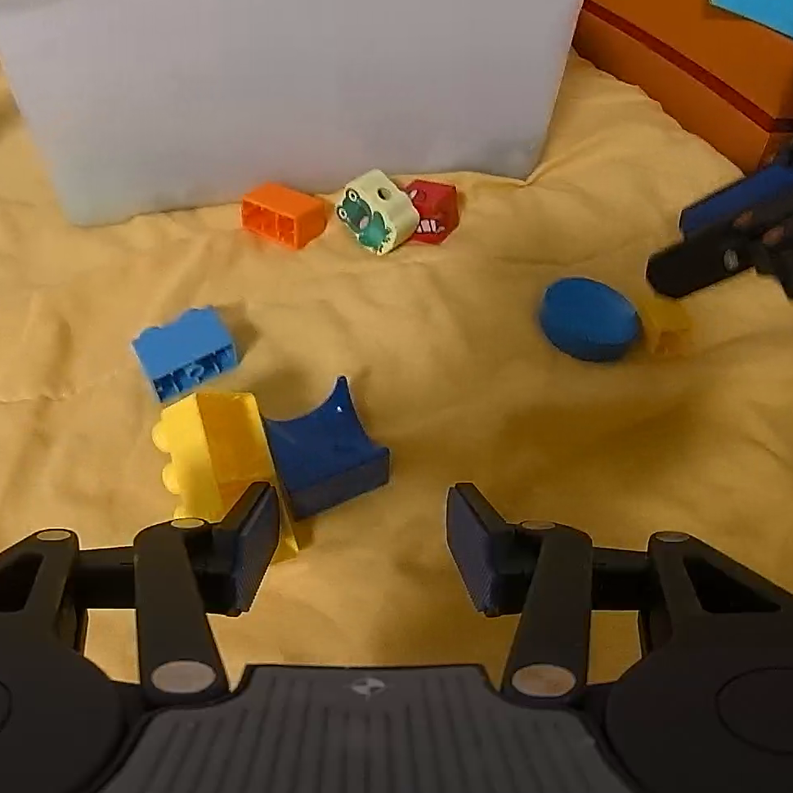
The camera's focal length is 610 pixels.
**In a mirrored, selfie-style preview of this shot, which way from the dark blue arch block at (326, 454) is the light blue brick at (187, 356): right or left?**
right

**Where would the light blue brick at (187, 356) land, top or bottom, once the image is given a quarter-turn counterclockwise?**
bottom

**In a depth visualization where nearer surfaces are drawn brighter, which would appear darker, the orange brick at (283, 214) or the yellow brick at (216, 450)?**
the orange brick

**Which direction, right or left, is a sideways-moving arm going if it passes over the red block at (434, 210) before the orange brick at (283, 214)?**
left

